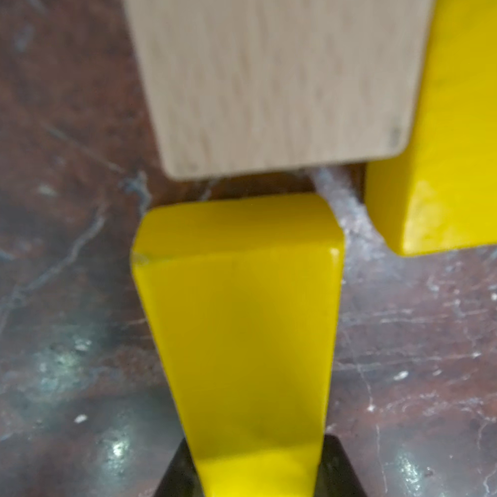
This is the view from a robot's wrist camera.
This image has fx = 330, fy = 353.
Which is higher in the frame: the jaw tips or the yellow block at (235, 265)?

In the frame, the yellow block at (235, 265) appears higher than the jaw tips.

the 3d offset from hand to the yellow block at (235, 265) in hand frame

The move is 0.4 cm to the left, 6.7 cm up and 2.1 cm back.

